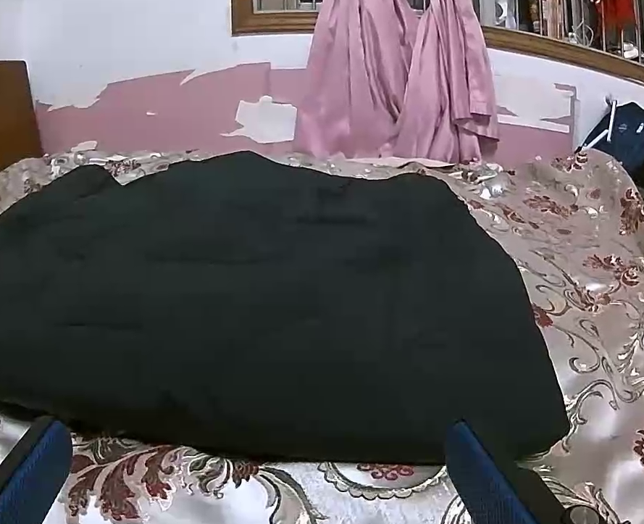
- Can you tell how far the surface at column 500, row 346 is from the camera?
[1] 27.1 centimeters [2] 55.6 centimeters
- [1] 27.1 centimeters
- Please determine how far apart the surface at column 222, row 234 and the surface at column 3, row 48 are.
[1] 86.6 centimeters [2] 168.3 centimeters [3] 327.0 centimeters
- [2] 168.3 centimeters
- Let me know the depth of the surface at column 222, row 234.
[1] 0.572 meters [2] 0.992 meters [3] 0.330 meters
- [3] 0.330 meters
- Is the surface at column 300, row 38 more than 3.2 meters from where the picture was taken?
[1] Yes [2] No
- [2] No
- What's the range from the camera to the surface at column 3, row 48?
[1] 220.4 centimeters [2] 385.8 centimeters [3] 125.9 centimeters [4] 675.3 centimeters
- [3] 125.9 centimeters
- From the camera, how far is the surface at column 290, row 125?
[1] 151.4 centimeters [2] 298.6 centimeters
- [1] 151.4 centimeters
